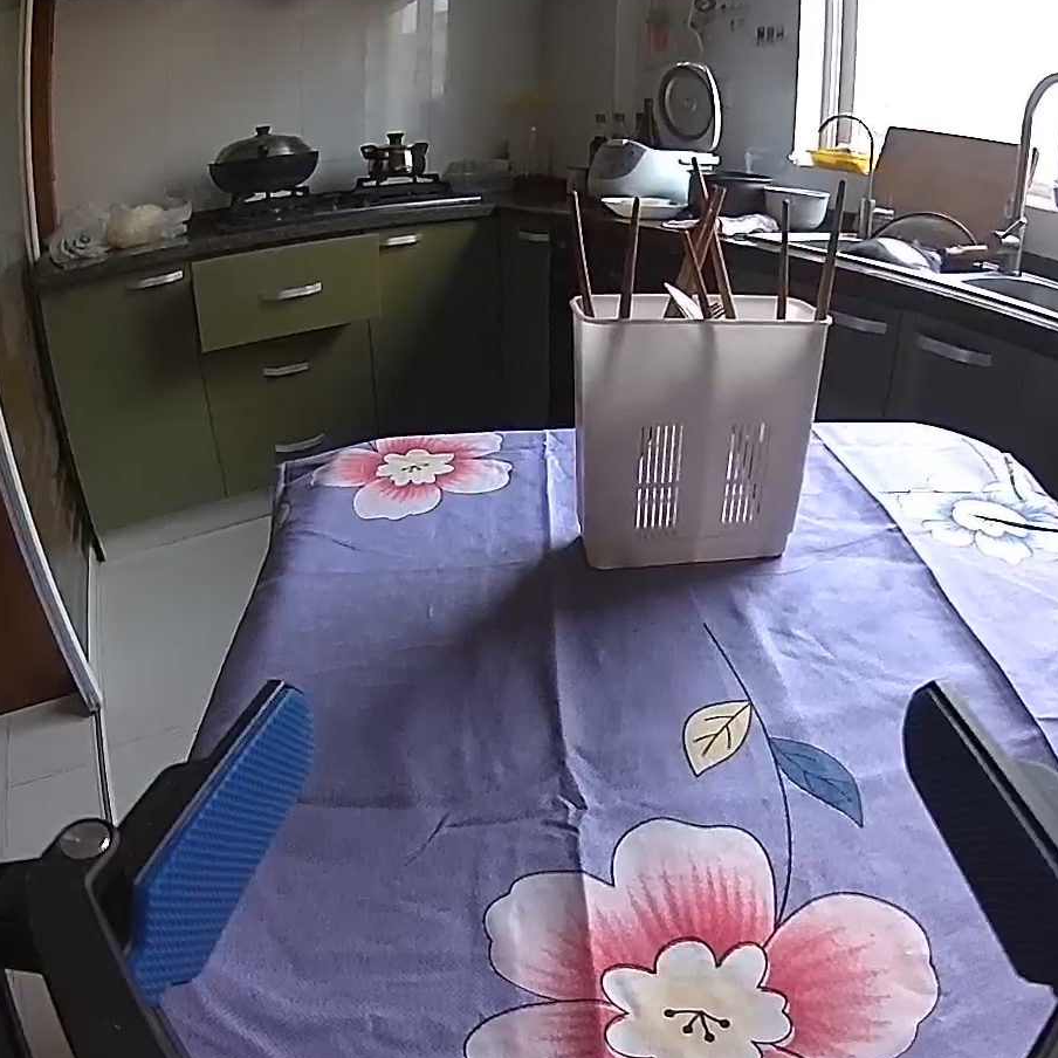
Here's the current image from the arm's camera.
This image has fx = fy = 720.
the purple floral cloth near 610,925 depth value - 23.2cm
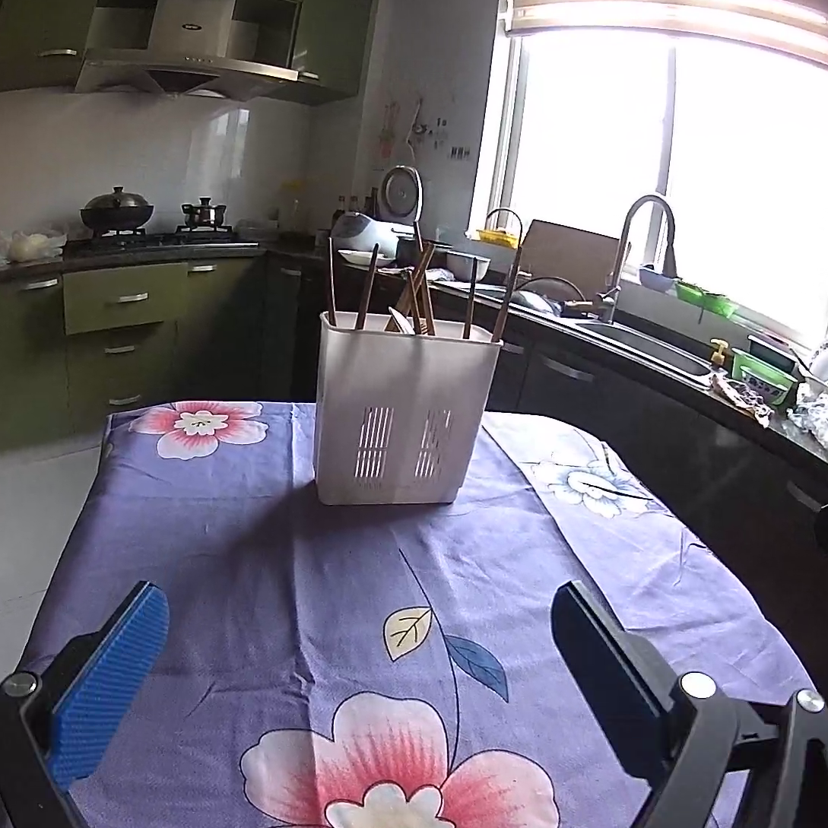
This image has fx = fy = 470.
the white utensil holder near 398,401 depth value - 36.7cm
